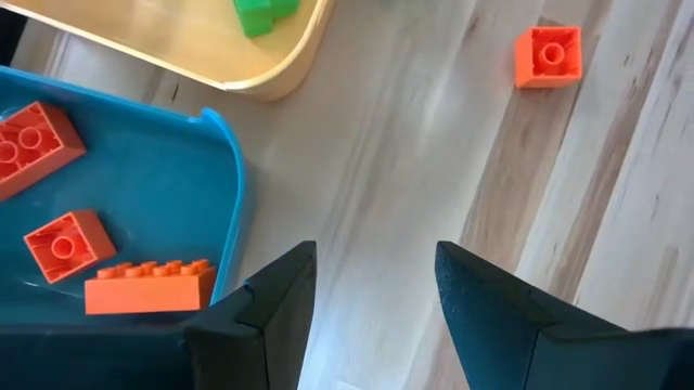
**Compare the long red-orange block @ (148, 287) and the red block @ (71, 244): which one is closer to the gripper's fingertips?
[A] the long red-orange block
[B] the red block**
A

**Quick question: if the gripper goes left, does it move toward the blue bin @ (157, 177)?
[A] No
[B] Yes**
B

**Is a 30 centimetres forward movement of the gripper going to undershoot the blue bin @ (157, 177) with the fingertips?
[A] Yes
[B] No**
B

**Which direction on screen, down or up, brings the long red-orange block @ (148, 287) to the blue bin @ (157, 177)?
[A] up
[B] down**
A

